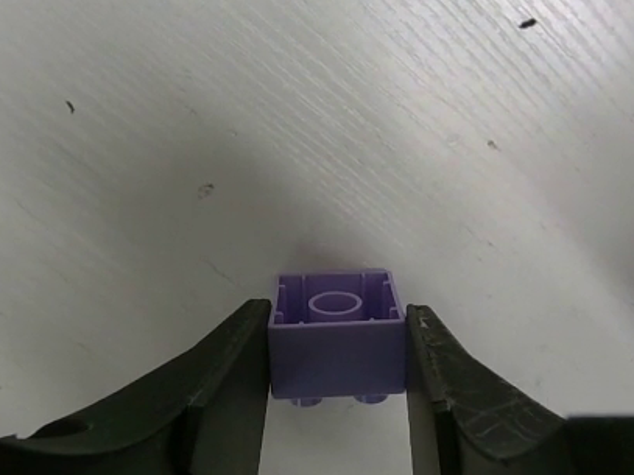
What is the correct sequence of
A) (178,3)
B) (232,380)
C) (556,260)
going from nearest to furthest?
(232,380), (178,3), (556,260)

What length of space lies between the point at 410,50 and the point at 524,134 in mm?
37

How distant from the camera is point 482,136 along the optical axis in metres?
0.157

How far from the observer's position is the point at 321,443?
18.6 cm

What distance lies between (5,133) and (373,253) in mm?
97

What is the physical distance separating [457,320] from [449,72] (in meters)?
0.069

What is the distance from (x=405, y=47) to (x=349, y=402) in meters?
0.102

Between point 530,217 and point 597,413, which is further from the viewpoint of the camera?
point 597,413

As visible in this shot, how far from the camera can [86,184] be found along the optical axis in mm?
160

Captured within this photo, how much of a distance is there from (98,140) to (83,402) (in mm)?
77

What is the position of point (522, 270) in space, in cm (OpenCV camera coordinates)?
(5.8, 0.9, 16.9)

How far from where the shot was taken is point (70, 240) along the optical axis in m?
0.164

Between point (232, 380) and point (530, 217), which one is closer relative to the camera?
point (232, 380)

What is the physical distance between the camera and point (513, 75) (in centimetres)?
15.2

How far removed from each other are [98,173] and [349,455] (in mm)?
110

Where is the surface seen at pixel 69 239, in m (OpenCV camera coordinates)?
(-0.064, 0.000, 0.164)

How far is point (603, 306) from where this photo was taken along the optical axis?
173 mm

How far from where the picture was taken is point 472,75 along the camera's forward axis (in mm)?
152

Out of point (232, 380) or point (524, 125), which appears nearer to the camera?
point (232, 380)

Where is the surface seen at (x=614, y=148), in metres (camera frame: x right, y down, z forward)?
(0.080, -0.024, 0.159)

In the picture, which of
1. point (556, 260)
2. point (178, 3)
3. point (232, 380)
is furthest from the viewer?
point (556, 260)

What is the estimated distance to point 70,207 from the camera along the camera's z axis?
16.1 centimetres

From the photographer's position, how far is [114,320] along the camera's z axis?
172 mm
